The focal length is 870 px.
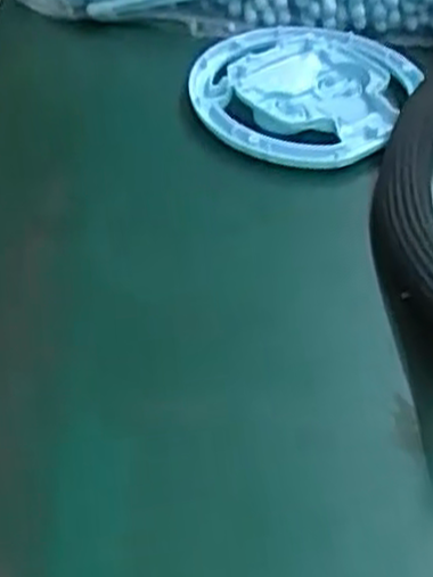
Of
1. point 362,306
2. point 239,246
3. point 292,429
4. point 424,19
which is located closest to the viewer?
point 292,429

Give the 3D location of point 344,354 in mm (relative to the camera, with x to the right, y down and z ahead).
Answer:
(44, 23, 297)

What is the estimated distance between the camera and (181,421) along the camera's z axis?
285mm

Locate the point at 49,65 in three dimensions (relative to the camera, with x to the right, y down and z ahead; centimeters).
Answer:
(-7.8, -10.4, 42.9)

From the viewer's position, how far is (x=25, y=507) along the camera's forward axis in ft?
0.840

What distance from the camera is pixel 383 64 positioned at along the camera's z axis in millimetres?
419

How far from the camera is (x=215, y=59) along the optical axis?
0.432 m

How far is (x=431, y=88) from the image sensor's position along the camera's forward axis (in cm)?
38.8

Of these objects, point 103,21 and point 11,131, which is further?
point 103,21

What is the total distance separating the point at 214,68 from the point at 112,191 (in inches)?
3.91

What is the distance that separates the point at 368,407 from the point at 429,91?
16.9cm

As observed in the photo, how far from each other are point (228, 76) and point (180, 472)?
210 millimetres

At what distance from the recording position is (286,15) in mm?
468

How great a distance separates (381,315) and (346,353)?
0.022m

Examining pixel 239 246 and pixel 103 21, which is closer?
pixel 239 246

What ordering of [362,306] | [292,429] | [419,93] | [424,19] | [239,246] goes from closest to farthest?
[292,429] → [362,306] → [239,246] → [419,93] → [424,19]

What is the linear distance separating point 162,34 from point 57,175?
0.134 m

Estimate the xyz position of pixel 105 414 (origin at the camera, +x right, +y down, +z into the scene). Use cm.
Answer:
(-3.6, 4.1, 28.3)

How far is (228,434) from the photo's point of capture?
28.1 cm

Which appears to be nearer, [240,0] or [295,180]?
[295,180]

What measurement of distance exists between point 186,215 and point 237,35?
0.139 metres

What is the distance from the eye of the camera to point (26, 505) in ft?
0.841

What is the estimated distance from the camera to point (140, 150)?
38.2cm
